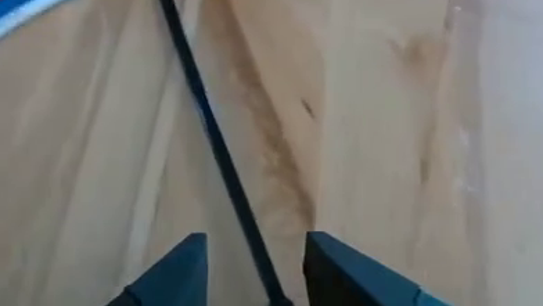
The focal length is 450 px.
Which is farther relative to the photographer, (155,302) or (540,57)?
(540,57)

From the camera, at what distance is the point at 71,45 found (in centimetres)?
15.1

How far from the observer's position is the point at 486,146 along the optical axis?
0.16 meters

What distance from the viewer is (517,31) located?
0.587 ft

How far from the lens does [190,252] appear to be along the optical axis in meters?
0.09

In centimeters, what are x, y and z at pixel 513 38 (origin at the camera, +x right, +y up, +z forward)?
(8.9, 4.2, 17.7)

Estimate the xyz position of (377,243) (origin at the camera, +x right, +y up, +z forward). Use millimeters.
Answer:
(32, -27, 138)

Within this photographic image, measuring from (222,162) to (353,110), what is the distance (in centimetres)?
4.9

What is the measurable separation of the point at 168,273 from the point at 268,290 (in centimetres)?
5.6

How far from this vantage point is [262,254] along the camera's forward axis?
132mm

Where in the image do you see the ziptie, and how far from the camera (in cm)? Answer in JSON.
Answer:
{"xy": [218, 140], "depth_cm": 14.4}

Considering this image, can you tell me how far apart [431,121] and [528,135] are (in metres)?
0.03

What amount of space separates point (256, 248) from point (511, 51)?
120 mm

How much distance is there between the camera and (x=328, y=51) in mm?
164

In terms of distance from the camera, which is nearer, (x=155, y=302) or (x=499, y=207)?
(x=155, y=302)

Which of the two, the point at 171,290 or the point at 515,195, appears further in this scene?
the point at 515,195

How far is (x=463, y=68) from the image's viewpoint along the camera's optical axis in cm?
16.9

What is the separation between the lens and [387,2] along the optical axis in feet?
0.58
